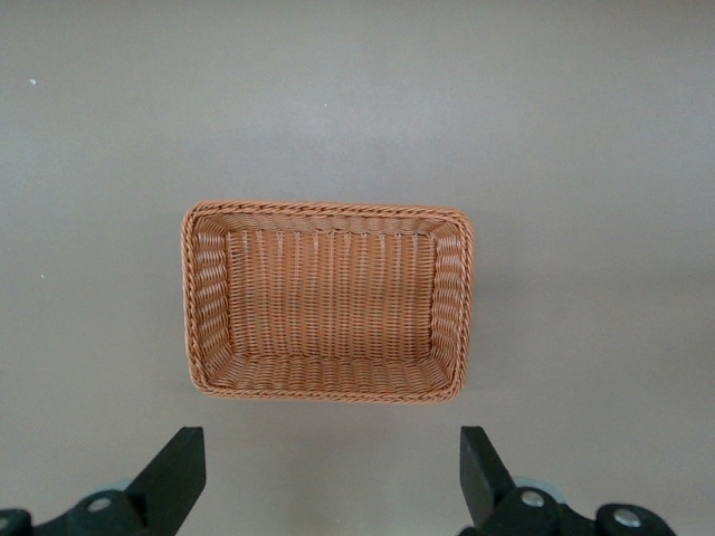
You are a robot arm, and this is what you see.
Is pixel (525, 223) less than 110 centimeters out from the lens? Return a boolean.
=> True
